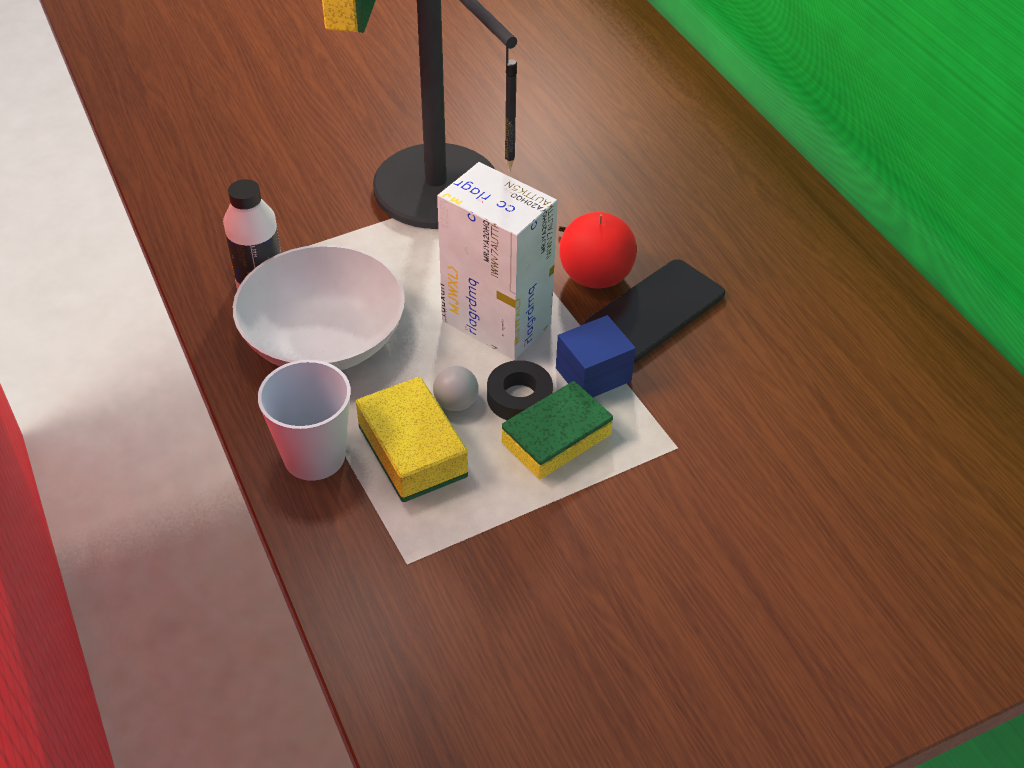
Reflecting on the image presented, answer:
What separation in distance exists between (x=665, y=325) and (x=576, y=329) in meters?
0.110

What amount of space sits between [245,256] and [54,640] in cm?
73.0

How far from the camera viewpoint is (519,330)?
47.60 inches

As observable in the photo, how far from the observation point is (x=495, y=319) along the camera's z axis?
1.209m

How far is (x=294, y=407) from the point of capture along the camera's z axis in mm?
1136

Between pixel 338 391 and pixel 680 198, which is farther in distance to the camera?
pixel 680 198

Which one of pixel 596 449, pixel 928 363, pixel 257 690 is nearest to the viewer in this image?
pixel 596 449

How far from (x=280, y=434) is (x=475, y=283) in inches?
9.65

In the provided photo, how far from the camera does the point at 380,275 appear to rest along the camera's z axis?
49.43 inches

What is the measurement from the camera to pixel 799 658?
1.017 metres

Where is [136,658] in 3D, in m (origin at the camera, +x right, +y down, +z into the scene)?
(-0.612, 0.447, 2.048)

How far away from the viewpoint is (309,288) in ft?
4.180

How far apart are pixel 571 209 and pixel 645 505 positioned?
40.7 centimetres

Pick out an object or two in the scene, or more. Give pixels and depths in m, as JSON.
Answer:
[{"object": "phone", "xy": [661, 305], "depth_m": 1.275}, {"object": "sponge", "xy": [412, 439], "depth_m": 1.114}]

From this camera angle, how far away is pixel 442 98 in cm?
130.9

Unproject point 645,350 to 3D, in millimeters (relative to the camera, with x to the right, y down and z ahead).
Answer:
(131, -33, 1233)

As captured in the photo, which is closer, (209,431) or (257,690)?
(257,690)

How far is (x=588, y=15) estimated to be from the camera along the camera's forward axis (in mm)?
1650
